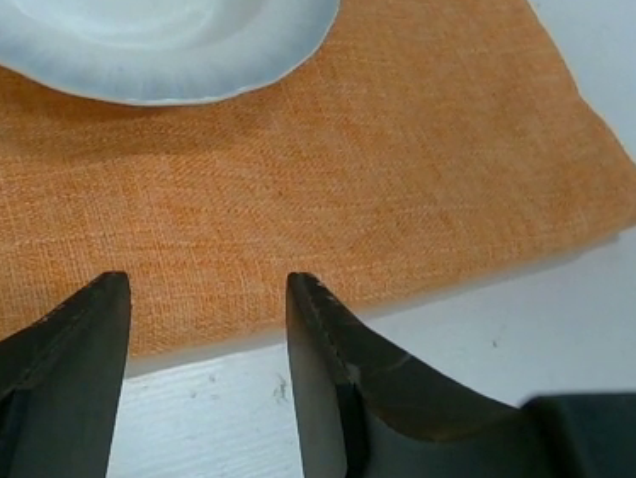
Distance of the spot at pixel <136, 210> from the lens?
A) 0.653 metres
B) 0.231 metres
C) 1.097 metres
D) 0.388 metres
B
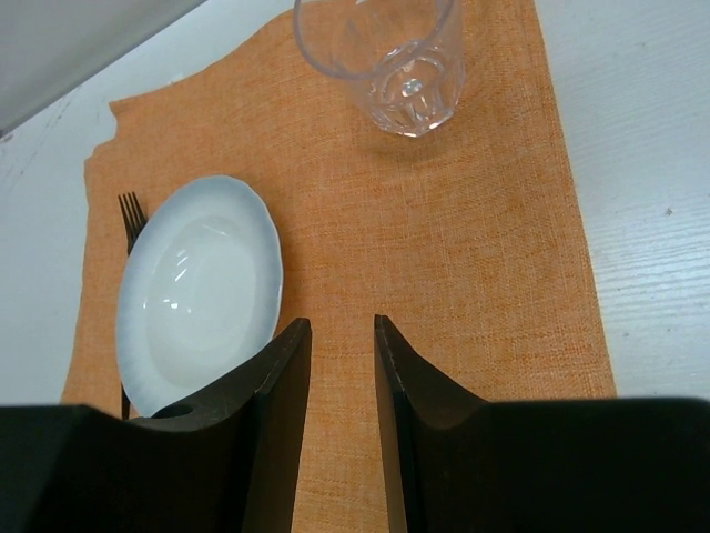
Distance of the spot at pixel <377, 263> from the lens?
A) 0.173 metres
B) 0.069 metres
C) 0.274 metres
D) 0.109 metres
C
